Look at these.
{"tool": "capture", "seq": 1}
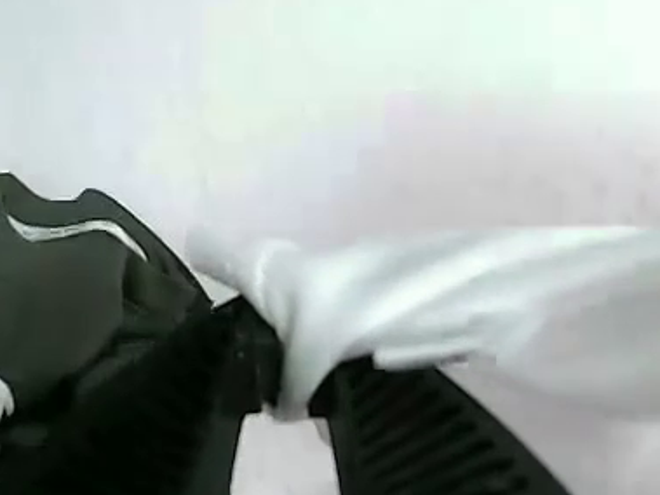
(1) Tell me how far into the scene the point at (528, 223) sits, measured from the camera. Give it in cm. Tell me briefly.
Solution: Roughly 33.4 centimeters.
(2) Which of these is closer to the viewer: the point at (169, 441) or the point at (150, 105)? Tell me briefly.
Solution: Going with the point at (169, 441).
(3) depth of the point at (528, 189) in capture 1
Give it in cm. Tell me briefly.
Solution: 33.8 centimeters from the camera.
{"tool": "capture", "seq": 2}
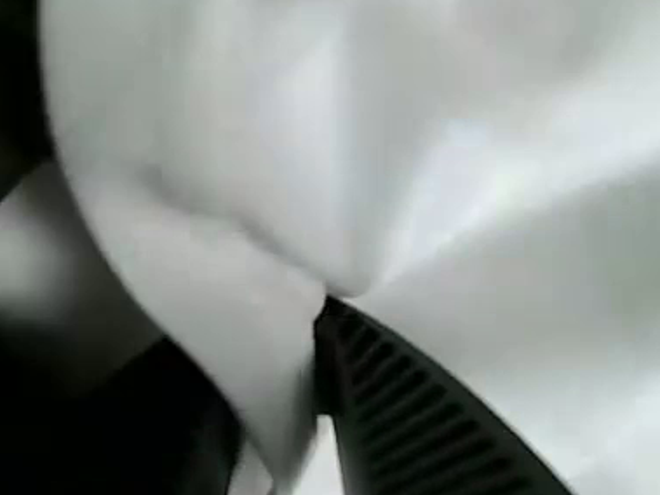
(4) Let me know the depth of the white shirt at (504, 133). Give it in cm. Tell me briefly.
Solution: Around 14.3 centimeters.
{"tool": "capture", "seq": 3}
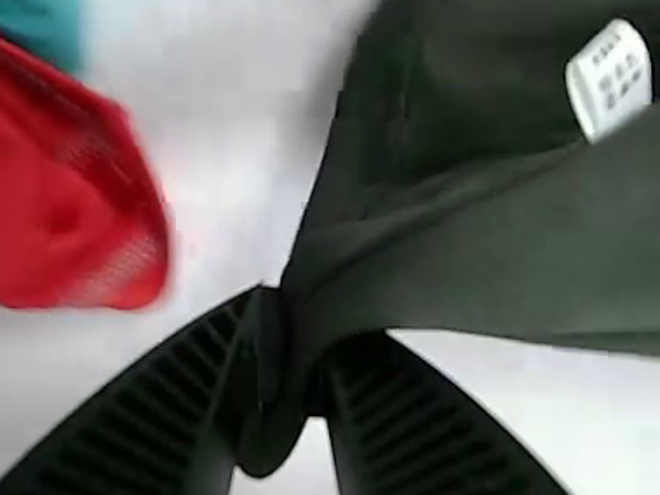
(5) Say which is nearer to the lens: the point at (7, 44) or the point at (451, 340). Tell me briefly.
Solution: I'd say the point at (7, 44).
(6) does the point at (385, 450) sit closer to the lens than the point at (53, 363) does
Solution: Yes.
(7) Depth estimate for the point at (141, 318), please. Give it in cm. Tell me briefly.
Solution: Close to 22.1 centimeters.
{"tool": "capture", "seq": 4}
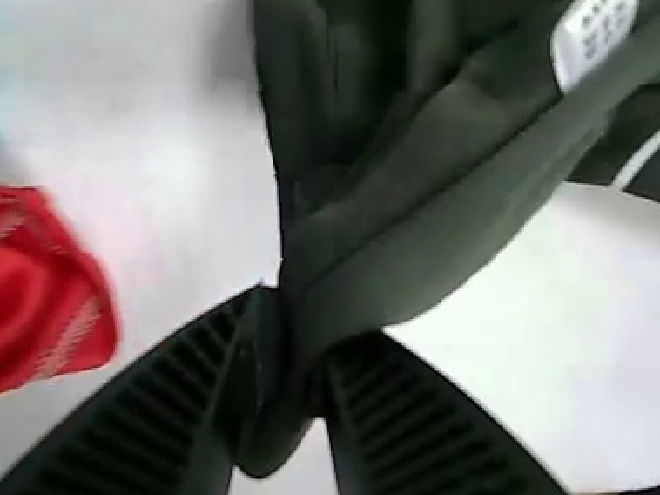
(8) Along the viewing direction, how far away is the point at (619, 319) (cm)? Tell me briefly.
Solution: The point at (619, 319) sits about 23.2 centimeters away.
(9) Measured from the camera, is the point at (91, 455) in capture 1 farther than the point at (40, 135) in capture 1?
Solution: No.
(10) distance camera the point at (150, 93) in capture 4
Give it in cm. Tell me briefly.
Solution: About 19.8 centimeters from the camera.
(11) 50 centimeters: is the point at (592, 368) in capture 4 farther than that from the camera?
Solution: No.
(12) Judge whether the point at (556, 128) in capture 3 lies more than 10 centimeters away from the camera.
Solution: Yes.
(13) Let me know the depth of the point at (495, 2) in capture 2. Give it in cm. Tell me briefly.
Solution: I'd say 13.5 centimeters.
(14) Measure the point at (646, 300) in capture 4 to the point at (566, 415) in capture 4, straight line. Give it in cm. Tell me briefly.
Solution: It comes to 4.4 centimeters.
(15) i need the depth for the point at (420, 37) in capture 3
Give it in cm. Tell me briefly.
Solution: About 18.6 centimeters from the camera.
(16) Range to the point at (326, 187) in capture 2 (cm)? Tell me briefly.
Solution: Around 14.4 centimeters.
